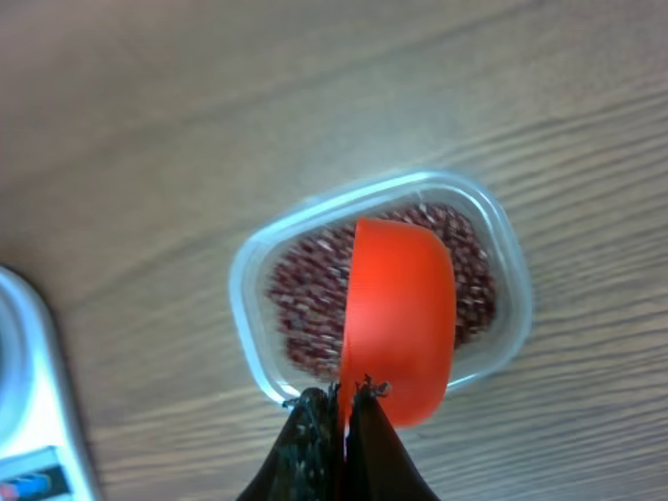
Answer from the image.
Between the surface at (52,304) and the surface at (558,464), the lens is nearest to the surface at (558,464).
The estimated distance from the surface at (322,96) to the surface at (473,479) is 28.5 centimeters.
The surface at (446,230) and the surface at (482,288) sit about 4.1 centimeters from each other.
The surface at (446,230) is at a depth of 27.0 centimeters.
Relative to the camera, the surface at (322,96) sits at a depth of 33.0 centimeters.
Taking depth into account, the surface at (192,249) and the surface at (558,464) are 29.4 centimeters apart.
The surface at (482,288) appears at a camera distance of 26.0 centimeters.
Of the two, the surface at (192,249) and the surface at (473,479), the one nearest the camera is the surface at (473,479).
